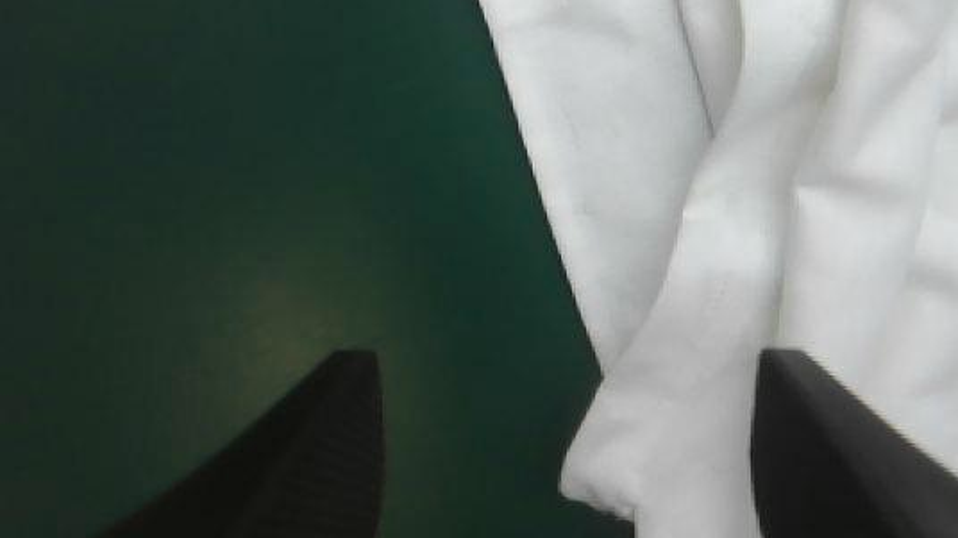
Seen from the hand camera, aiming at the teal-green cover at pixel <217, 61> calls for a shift up.
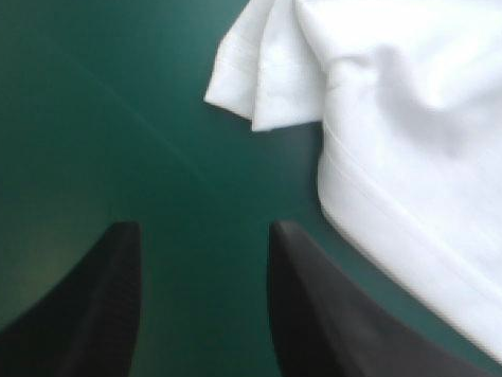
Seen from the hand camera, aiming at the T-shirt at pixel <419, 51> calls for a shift up.
